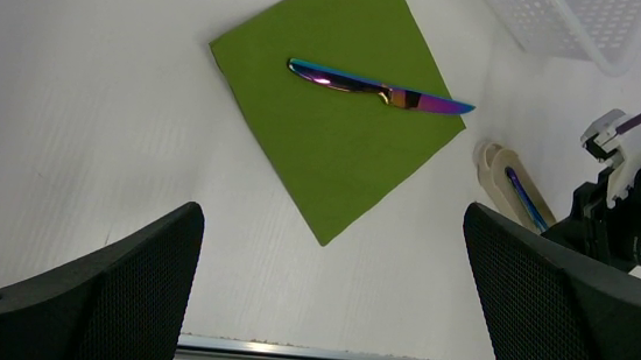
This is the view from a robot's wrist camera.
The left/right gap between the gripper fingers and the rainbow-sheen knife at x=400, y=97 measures 6.0 centimetres to the right.
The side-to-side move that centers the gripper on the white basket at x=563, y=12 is 20.0 centimetres to the right.
